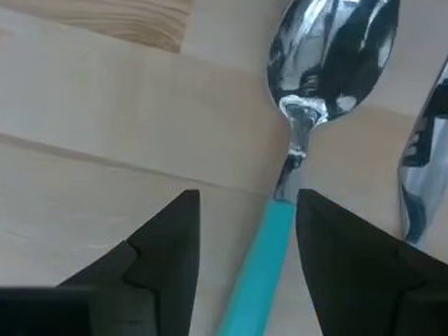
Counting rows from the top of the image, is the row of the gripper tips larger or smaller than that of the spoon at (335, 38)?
The row number is larger for the gripper tips.
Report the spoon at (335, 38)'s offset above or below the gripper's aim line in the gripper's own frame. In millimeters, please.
Go 40 mm up.
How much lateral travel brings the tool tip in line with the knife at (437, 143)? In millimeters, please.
That's 73 mm right.
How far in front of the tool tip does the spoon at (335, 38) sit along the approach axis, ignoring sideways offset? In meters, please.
0.032 m in the pointing direction.
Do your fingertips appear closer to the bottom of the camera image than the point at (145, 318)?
Nope.
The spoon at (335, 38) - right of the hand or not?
Yep.
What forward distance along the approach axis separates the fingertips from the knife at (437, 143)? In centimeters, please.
4.2 cm or so.
